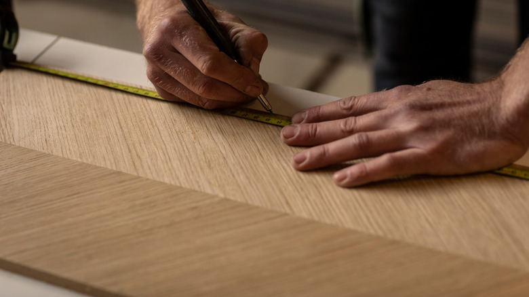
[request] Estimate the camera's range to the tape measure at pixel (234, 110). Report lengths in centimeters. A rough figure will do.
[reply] 56
